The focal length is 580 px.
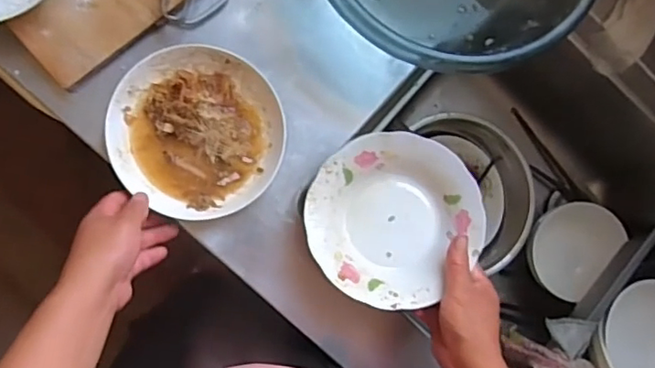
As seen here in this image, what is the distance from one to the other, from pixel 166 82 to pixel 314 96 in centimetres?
15.7

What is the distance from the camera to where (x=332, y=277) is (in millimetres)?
561

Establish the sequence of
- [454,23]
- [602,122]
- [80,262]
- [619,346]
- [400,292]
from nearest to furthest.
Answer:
[80,262], [400,292], [454,23], [619,346], [602,122]

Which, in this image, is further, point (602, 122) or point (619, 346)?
point (602, 122)

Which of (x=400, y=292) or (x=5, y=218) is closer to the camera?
(x=400, y=292)

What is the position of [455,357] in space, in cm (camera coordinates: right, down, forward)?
(11.5, 15.6, 52.1)

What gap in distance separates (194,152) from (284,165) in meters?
0.10

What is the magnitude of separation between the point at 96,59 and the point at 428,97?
48.9 centimetres

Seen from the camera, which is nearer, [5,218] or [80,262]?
[80,262]

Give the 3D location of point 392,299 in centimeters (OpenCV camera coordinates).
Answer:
(6.3, 11.2, 56.1)

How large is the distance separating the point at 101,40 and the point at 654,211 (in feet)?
2.47

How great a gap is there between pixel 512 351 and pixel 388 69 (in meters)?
0.38

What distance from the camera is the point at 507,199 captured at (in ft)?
2.83

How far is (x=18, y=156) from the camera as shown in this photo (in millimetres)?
1229

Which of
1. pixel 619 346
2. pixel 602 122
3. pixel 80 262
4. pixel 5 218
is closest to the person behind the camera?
pixel 80 262

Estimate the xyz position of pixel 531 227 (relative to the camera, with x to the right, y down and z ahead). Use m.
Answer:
(0.294, 0.063, 0.838)

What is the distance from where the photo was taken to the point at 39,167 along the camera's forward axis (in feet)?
4.04

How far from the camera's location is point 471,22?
65.1 cm

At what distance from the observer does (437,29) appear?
0.65 metres

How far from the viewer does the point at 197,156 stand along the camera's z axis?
0.59m

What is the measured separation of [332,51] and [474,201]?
22.5 centimetres

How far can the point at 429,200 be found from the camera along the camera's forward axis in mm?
604

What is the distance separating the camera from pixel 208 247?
614 mm
